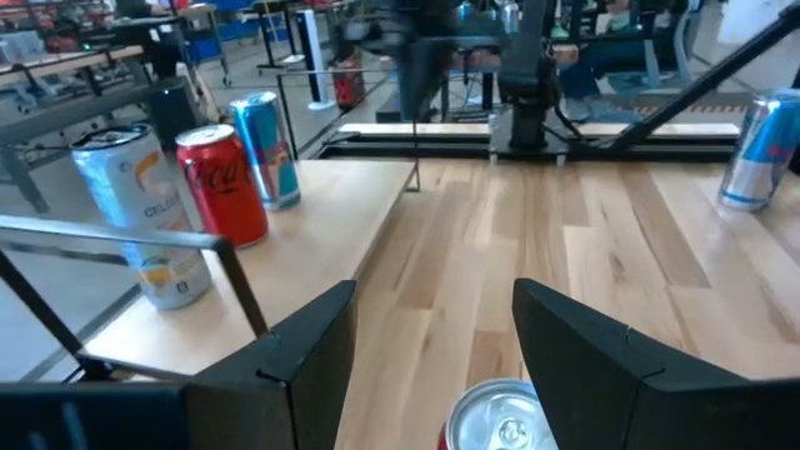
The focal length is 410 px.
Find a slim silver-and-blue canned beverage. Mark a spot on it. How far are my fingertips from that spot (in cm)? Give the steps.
Where the fingertips would meet: at (440, 299), depth ≈ 11.0 cm
Slim silver-and-blue canned beverage: at (256, 113), depth ≈ 45.6 cm
Ahead = object depth - fingertip depth = 45.6 - 11.0 = 34.6 cm
Right of the fingertips ≈ -17.5 cm
Down from the fingertips ≈ -15.0 cm
Total distance = sqrt(ahead^2 + right^2 + down^2) = sqrt(34.6^2 + (-17.5)^2 + (-15.0)^2) = 41.6 cm
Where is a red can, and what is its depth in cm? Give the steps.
Position in the image: (213, 158)
Edges: (194, 196), (252, 176)
Size in the image = sqrt((252 - 194)^2 + (196 - 176)^2) = 61 px
Real size ≈ 5.9 cm
Distance = focal length * real size / size in the image = 410 * 5.9 / 61 = 39.7 cm
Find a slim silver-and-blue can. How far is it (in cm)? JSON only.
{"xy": [768, 144], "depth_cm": 44.6}
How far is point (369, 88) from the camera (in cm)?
406.6
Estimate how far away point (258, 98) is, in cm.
47.2
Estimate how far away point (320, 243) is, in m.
0.443
